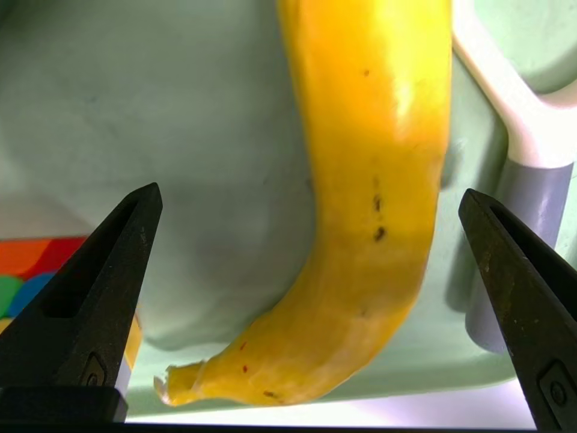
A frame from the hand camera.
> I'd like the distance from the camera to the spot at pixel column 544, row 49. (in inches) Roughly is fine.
roughly 4 in
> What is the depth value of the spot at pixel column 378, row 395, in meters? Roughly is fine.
roughly 0.19 m
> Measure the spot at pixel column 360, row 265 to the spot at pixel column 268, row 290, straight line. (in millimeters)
roughly 62 mm
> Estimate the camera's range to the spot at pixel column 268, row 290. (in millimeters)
roughly 157 mm
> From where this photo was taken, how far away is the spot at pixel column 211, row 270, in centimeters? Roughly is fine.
roughly 15 cm
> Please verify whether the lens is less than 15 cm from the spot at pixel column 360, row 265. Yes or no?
yes
